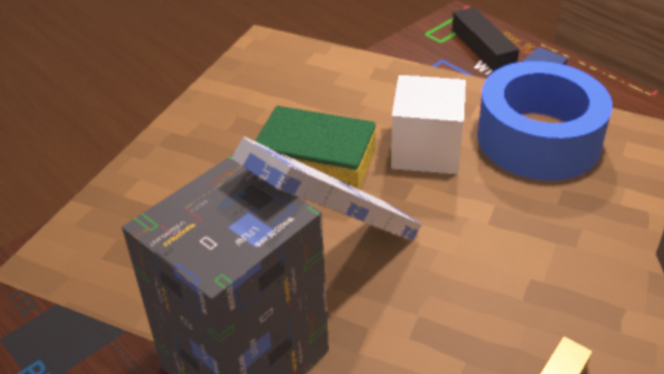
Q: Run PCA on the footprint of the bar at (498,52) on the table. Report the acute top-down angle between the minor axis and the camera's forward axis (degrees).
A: about 69°
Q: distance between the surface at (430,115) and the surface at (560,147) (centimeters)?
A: about 11.3 cm
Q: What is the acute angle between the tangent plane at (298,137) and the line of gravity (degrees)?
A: about 90°
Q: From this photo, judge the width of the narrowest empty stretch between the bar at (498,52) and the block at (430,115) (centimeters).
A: about 10.7 cm
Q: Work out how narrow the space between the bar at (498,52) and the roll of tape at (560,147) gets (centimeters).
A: about 5.3 cm
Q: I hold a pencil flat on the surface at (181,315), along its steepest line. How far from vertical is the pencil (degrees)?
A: about 0°
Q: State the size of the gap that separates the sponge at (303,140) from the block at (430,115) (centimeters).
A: about 1.6 cm
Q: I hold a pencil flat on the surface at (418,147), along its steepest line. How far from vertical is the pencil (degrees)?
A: about 0°
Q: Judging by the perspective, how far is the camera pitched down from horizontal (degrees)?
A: about 43°
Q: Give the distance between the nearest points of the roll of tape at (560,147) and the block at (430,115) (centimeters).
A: about 1.6 cm
